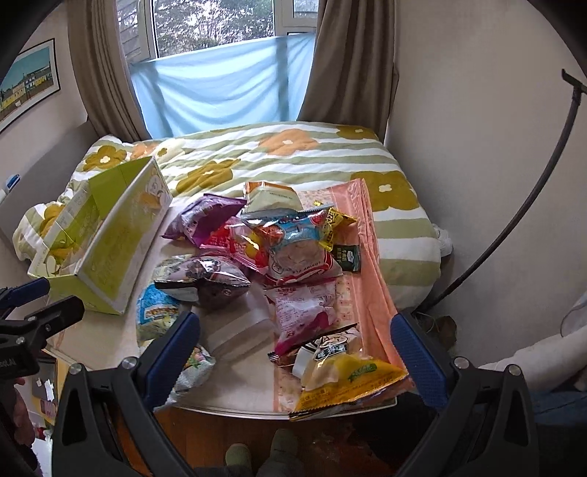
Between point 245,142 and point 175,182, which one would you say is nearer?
point 175,182

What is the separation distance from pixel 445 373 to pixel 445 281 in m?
0.89

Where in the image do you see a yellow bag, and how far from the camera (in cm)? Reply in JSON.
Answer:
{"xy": [345, 378], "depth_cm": 17.7}

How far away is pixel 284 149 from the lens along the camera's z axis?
0.97m

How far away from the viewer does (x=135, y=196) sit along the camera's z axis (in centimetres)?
31.5

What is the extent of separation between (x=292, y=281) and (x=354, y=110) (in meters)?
1.36

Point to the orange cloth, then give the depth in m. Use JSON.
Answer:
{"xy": [367, 257], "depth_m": 0.296}

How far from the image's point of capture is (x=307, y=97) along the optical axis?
1.11m

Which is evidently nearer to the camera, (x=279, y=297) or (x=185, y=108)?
(x=279, y=297)

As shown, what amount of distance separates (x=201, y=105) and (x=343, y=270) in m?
1.59

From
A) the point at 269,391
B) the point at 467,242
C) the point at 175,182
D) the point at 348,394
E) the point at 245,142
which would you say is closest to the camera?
the point at 348,394

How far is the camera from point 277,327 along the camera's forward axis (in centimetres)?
27.3

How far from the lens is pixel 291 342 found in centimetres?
24.1

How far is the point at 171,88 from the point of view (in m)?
1.11

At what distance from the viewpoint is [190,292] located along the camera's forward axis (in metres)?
0.24

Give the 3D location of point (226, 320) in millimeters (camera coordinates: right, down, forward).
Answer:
(-83, 87, 263)

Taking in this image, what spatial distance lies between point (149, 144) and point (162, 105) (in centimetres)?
36.1

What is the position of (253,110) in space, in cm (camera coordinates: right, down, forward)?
(-28.2, -98.6, 133.7)

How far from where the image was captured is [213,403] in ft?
0.71
